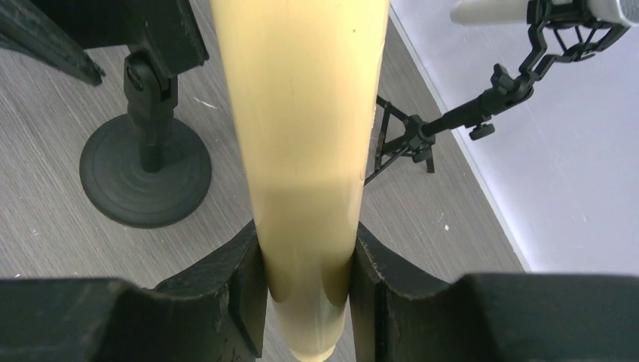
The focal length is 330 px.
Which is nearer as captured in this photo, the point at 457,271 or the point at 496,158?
the point at 457,271

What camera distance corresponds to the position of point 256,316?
10.4cm

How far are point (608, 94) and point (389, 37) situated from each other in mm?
282

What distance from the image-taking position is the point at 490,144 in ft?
1.660

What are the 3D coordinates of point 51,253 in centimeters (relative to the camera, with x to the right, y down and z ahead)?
(-21.3, 5.5, 26.0)

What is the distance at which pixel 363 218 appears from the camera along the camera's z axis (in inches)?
15.81

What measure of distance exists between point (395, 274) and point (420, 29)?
0.525m

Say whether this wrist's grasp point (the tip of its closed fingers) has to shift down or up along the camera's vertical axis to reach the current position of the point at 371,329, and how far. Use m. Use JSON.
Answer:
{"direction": "down", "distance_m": 0.017}

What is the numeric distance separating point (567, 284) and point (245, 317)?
0.074m

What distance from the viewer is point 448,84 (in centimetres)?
51.6

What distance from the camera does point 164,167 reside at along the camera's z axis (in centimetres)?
29.6

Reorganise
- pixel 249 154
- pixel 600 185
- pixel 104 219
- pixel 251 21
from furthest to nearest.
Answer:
1. pixel 600 185
2. pixel 104 219
3. pixel 249 154
4. pixel 251 21

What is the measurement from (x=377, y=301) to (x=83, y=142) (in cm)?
31.3

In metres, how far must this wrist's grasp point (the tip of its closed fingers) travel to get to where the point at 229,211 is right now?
0.200

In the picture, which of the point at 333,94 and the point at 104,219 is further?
the point at 104,219

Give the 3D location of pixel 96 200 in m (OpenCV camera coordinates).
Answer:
(-0.185, 0.013, 0.272)

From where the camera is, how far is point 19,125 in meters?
0.268

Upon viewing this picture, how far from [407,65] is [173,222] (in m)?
0.396

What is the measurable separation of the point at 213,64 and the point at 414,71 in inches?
11.81

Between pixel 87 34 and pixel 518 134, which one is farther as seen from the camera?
pixel 518 134

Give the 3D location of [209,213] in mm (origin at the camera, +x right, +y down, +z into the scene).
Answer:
(-104, 28, 322)

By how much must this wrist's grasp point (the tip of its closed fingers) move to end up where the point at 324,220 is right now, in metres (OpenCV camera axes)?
(0.005, -0.009, -0.065)

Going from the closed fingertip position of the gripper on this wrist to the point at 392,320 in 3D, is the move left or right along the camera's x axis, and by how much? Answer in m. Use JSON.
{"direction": "right", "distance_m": 0.017}

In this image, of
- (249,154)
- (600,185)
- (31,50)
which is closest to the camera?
(249,154)

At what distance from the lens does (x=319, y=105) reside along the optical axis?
6.3 cm

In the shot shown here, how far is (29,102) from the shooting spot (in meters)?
0.274

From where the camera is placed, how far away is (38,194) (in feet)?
0.867
